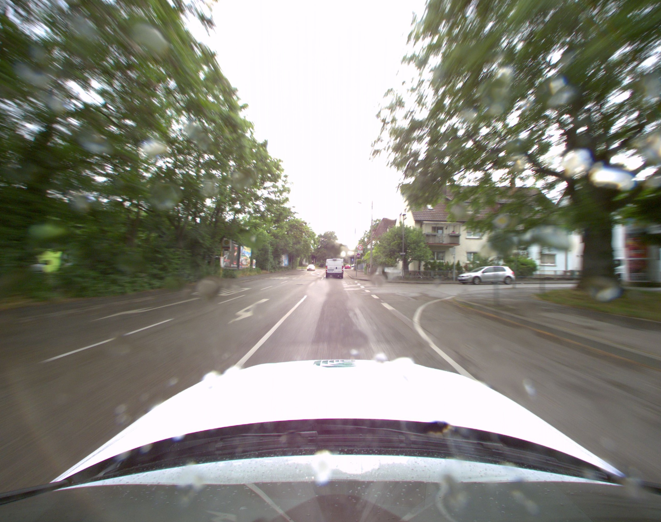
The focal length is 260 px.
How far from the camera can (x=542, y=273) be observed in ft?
90.5

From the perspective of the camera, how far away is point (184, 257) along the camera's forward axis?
1657 centimetres

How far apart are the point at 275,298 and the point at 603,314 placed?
37.3ft

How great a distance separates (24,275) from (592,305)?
1829cm

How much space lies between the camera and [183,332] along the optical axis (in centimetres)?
590

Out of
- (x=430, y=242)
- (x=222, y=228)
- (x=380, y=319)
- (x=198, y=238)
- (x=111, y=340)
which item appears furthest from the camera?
(x=430, y=242)

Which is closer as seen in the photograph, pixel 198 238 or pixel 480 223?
pixel 480 223

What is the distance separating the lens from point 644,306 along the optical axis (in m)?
7.61

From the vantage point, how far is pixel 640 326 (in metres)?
5.90

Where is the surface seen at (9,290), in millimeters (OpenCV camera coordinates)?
(-9585, 873, 7687)

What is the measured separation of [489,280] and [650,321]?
14.3 meters

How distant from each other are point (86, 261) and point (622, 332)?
1734cm

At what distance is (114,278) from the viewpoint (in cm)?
1089

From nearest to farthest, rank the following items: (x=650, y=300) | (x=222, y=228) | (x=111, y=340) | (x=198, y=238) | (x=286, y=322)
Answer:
(x=111, y=340) < (x=286, y=322) < (x=650, y=300) < (x=198, y=238) < (x=222, y=228)

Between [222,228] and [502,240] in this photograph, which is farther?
[222,228]

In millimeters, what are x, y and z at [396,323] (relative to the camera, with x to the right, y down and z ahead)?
(1747, 1635, 6743)

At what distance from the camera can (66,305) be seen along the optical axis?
8248mm

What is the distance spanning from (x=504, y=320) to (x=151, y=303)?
12341mm

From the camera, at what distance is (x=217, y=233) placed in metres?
19.0

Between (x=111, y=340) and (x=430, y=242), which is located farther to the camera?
(x=430, y=242)

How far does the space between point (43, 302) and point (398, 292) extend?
48.0 ft

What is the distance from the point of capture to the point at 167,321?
6966 millimetres

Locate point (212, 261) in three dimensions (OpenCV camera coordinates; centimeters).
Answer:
(-943, 4, 2059)
